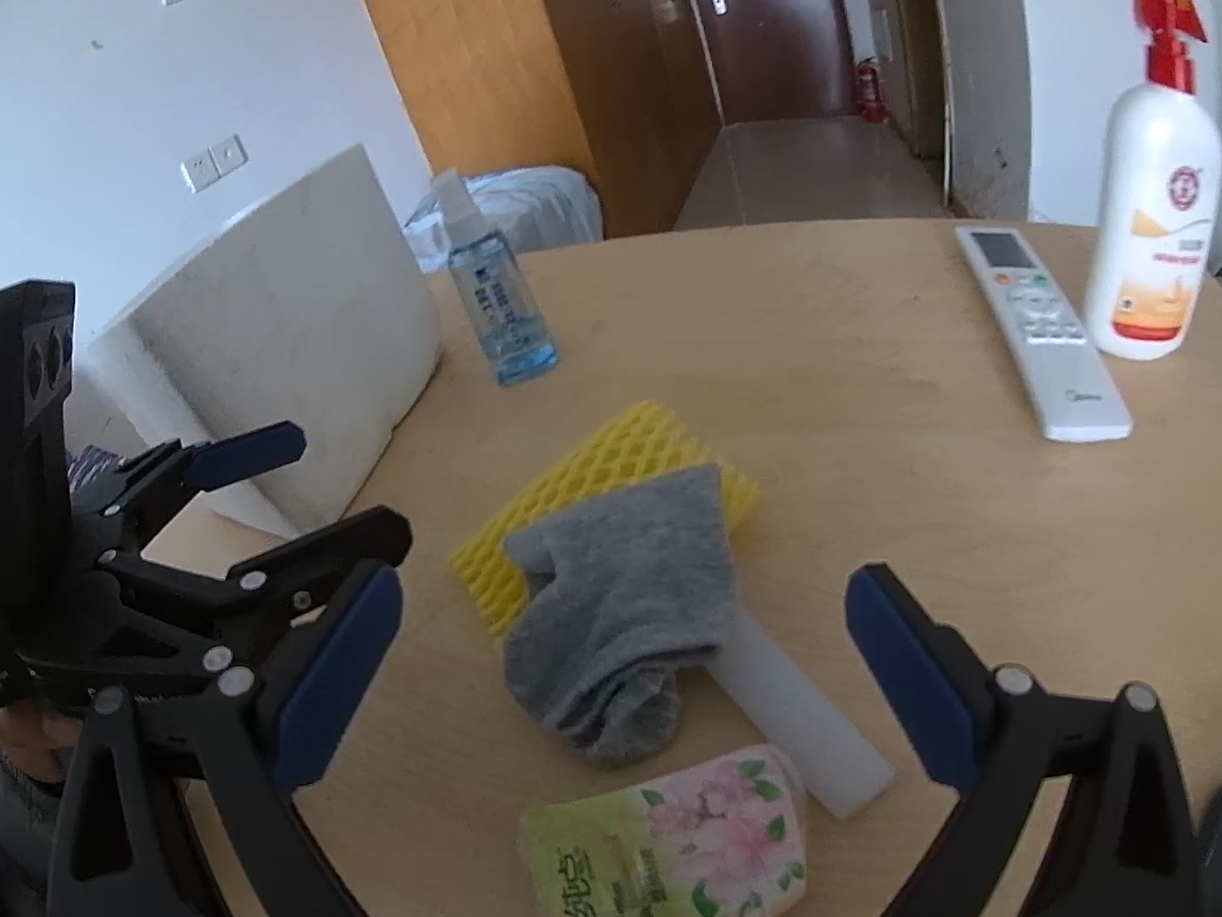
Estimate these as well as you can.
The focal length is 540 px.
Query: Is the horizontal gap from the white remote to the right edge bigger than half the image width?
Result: no
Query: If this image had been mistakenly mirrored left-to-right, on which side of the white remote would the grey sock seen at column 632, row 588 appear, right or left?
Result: right
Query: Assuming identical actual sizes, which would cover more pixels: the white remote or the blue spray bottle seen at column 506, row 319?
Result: the white remote
